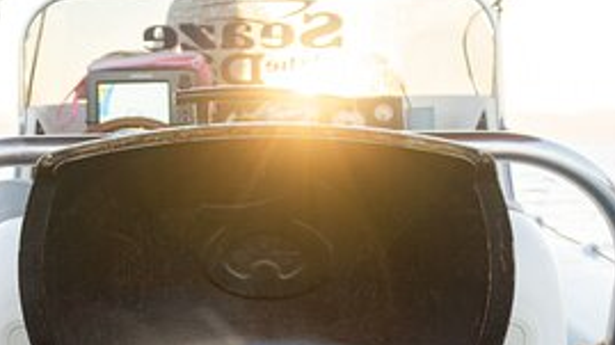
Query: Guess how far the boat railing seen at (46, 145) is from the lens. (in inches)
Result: 40.5 in
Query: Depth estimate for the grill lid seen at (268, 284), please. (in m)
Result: 1.085 m
